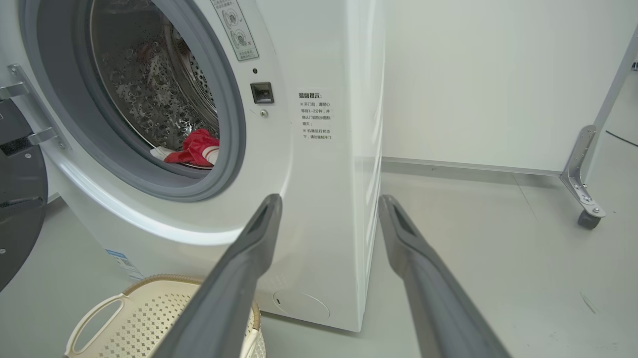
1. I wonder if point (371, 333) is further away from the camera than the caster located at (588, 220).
no
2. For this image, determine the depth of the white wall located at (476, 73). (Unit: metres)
0.658 m
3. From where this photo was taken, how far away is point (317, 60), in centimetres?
21.2 cm
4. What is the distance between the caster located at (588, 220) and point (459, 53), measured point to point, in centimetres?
56.0 cm
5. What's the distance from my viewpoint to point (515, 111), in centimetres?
67.8 cm
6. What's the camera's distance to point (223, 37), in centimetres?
24.0 cm
